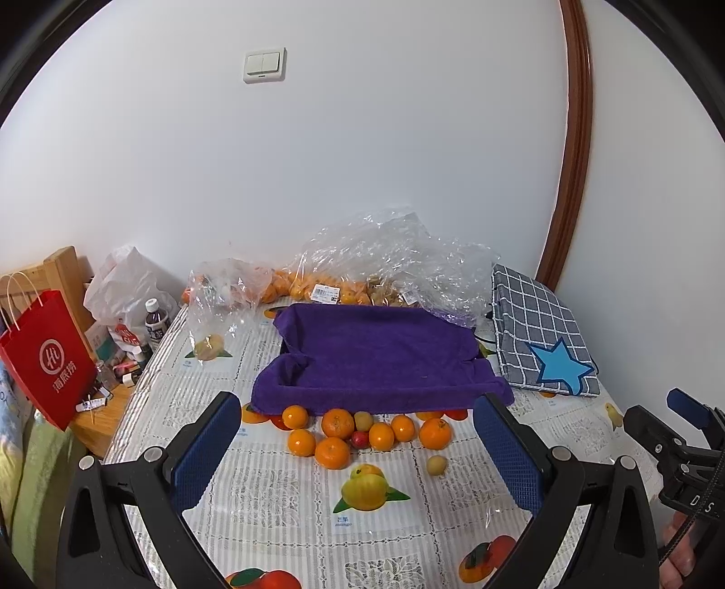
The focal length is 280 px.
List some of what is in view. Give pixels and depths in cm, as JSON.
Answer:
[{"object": "purple towel", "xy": [375, 357], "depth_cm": 46.1}, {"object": "tabletop", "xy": [281, 494], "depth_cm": 25.7}]

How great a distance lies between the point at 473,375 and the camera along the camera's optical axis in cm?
43.1

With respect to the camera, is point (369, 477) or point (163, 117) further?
point (163, 117)

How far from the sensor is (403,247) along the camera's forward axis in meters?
0.582

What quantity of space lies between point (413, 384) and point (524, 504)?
0.362 metres

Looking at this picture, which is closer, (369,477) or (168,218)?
(369,477)

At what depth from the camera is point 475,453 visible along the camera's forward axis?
12.58 inches

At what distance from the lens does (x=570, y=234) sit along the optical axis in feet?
1.974

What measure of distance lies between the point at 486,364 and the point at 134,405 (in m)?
0.569

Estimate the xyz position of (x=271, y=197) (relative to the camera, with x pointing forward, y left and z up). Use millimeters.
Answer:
(563, 193, 261)

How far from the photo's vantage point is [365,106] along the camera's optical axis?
18.59 inches

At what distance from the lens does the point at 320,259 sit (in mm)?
593

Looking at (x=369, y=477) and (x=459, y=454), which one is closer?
(x=369, y=477)

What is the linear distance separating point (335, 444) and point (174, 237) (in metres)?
0.624

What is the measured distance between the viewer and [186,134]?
1.458ft

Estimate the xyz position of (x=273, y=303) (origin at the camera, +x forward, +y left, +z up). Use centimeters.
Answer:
(57.7, 18.1, 2.4)

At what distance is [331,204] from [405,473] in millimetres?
540

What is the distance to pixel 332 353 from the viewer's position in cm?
46.2
